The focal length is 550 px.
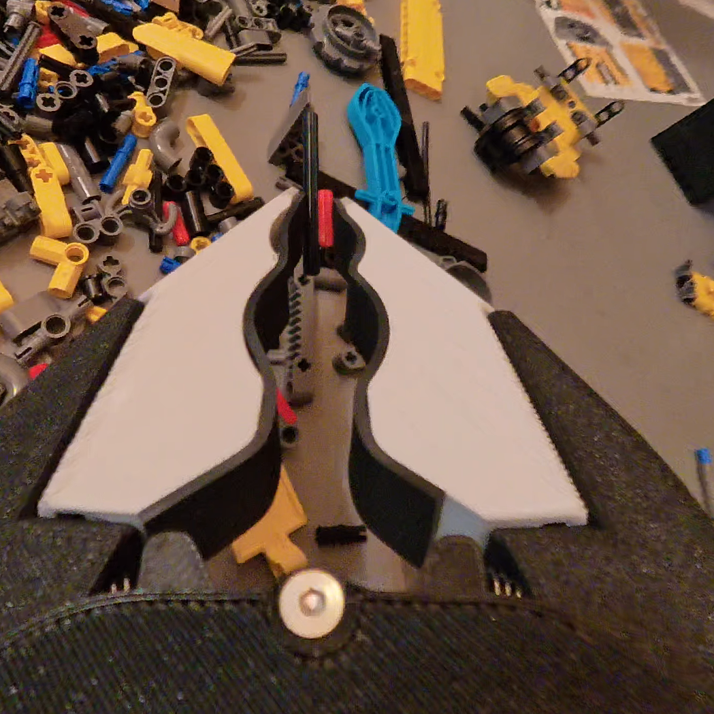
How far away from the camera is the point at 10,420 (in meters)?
0.07

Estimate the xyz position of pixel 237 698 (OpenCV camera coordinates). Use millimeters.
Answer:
(-10, 27, 51)

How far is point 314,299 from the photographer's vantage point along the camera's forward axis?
207mm

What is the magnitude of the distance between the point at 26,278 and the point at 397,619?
0.494ft

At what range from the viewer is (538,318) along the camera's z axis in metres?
0.27

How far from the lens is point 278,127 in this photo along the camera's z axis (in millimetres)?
222

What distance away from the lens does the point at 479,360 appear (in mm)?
88

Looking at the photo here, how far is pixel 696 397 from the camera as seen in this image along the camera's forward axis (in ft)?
1.03

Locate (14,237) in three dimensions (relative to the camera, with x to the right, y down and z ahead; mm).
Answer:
(-105, -38, 156)

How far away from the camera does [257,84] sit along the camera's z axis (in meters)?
0.22

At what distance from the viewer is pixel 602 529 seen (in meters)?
0.07

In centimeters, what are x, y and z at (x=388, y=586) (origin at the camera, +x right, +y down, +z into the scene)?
(0.9, 6.9, 19.1)

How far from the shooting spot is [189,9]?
0.21m
